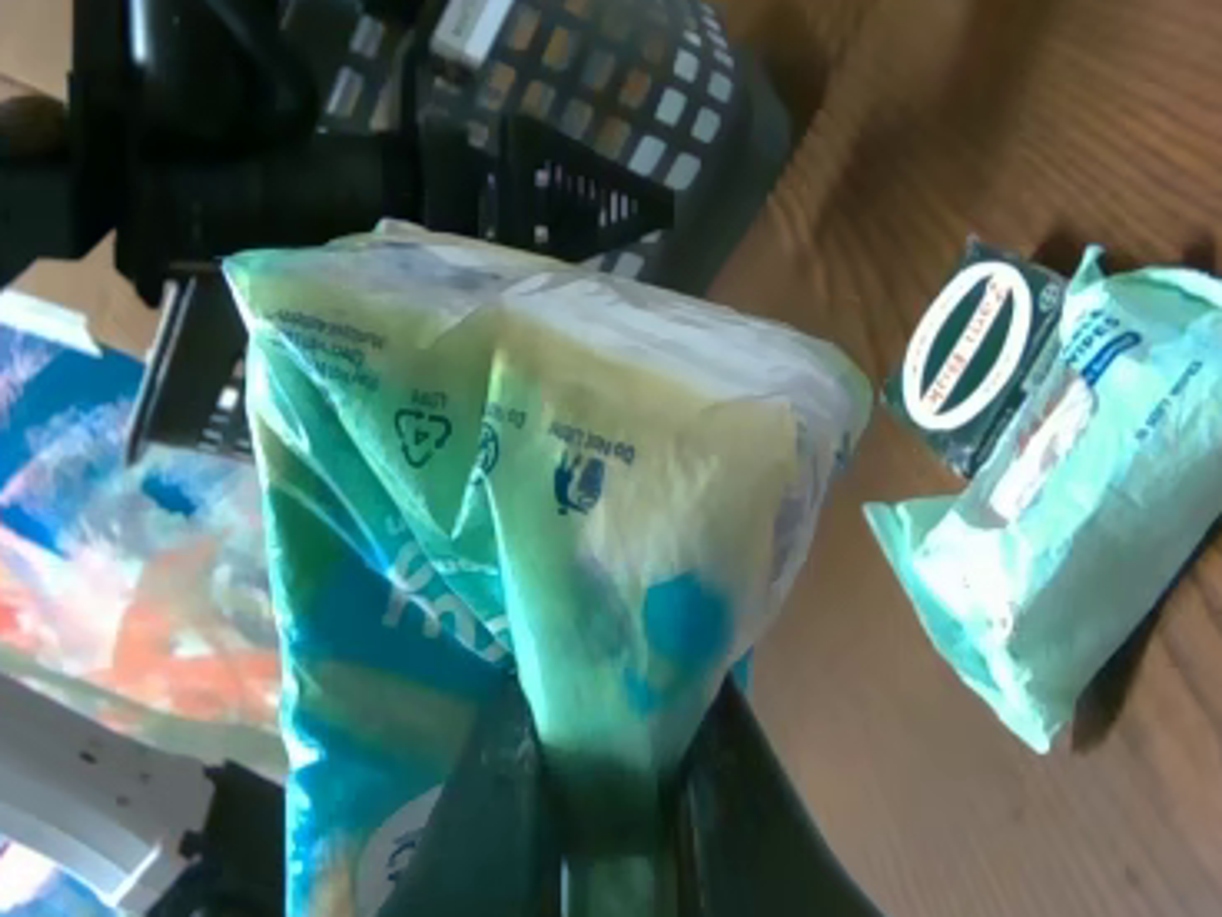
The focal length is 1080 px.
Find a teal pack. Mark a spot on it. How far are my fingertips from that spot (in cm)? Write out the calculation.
Where the fingertips would meet: pixel (582, 753), depth: about 9.5 cm
Teal pack: pixel (1041, 559), depth: about 25.6 cm
Ahead = object depth - fingertip depth = 25.6 - 9.5 = 16.1 cm
Right of the fingertips: about 10.9 cm
Down from the fingertips: about 1.3 cm
Straight-line distance = sqrt(ahead^2 + right^2 + down^2) = sqrt(16.1^2 + 10.9^2 + 1.3^2) = 19.5 cm
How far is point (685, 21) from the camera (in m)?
0.626
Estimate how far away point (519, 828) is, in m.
0.066
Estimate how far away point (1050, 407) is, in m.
0.268
